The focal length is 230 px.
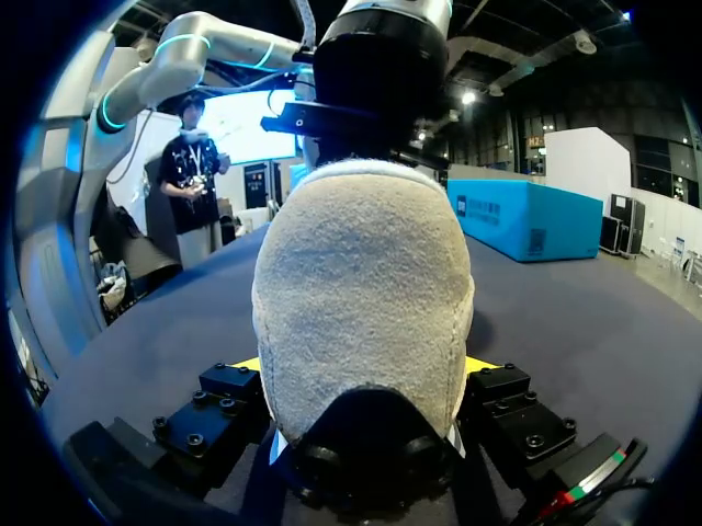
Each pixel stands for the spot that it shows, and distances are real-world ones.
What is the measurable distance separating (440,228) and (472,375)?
2.35 inches

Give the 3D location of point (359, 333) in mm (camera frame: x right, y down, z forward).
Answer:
(-2, 16, 55)

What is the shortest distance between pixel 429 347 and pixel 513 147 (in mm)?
6645

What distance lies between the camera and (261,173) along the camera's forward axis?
4048mm

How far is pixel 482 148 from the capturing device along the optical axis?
17.109ft

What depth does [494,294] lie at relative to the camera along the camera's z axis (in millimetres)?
244

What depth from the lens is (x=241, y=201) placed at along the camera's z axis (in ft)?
13.49

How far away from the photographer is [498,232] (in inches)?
15.70

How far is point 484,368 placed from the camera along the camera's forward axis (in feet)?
0.26

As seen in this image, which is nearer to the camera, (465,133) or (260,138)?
(260,138)

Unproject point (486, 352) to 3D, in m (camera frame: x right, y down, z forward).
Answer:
(0.094, 0.065, 0.155)

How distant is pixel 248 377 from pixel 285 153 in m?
1.95

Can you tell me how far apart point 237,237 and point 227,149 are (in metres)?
2.39

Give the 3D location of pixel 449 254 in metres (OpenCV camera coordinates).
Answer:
(0.023, -0.004, 0.062)

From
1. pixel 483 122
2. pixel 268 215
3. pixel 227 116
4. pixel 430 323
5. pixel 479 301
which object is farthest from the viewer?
pixel 483 122

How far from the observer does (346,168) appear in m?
0.06

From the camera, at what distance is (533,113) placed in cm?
375.8

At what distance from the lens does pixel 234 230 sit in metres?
3.39

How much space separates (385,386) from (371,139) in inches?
5.40

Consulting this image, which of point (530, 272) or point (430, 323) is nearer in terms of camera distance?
point (430, 323)

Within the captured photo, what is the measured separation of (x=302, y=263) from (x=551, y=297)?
29.9 centimetres

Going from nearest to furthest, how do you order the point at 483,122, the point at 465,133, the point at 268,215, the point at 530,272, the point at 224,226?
the point at 530,272 → the point at 224,226 → the point at 268,215 → the point at 483,122 → the point at 465,133

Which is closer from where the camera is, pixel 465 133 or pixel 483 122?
pixel 483 122
